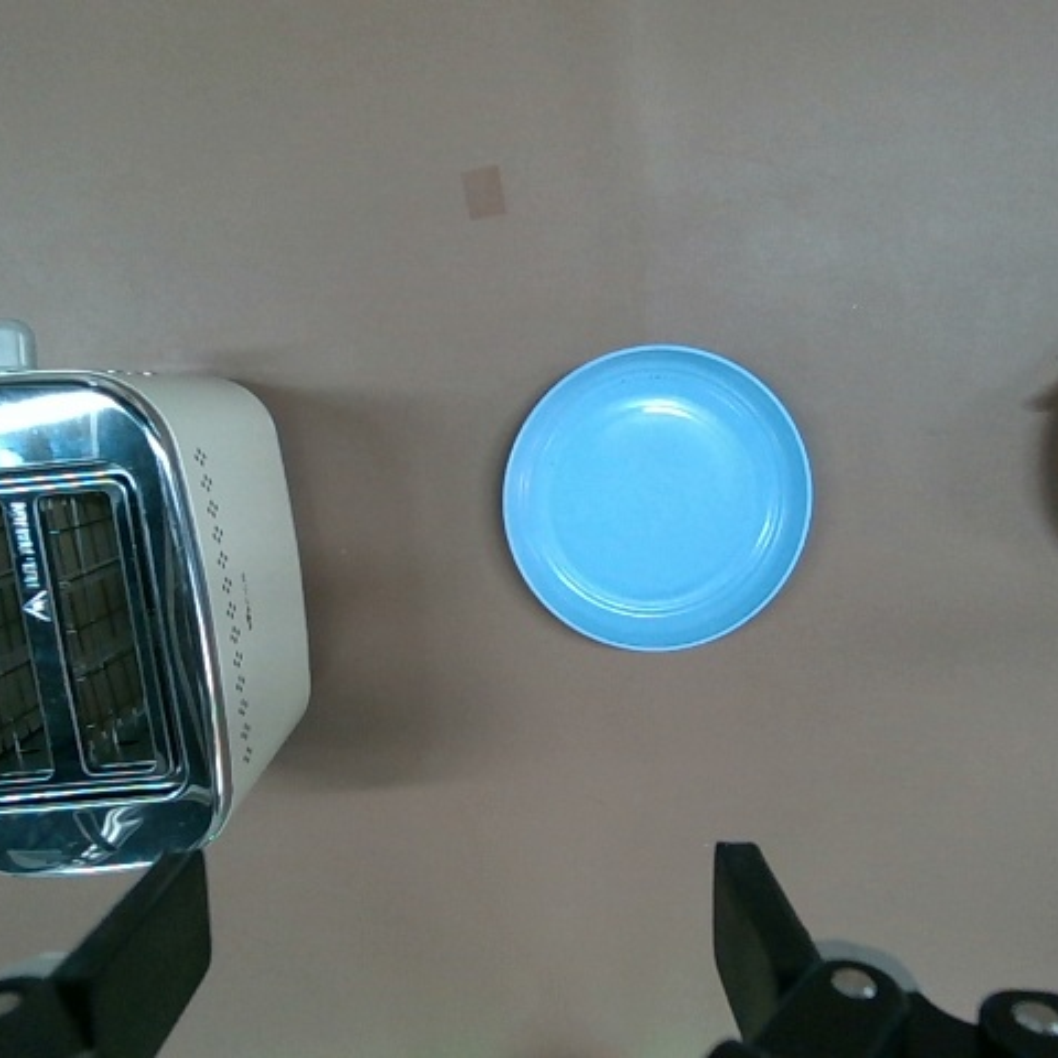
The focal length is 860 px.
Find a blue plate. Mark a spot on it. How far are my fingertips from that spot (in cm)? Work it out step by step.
Where the fingertips would meet: pixel (466, 861), depth ≈ 16.4 cm
Blue plate: pixel (657, 483), depth ≈ 56.4 cm
Forward = object depth - fingertip depth = 56.4 - 16.4 = 40.0 cm
Right of the fingertips ≈ 10.1 cm
Down from the fingertips ≈ -9.8 cm
Distance = sqrt(forward^2 + right^2 + down^2) = sqrt(40.0^2 + 10.1^2 + (-9.8)^2) = 42.4 cm
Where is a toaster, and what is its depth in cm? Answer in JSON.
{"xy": [84, 545], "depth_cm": 41.5}
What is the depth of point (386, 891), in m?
0.625
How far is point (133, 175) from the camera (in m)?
0.541
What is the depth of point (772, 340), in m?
0.556
